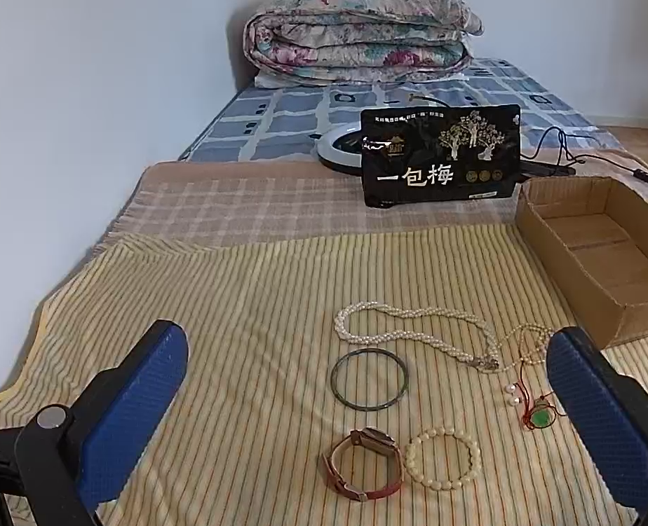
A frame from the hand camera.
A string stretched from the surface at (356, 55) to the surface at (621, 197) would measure 0.952 meters.
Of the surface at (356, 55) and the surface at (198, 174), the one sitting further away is the surface at (356, 55).
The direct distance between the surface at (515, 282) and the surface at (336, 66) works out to 1.002 meters.
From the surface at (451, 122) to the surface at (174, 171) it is 0.492 meters.
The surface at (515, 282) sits 0.464 meters from the camera.
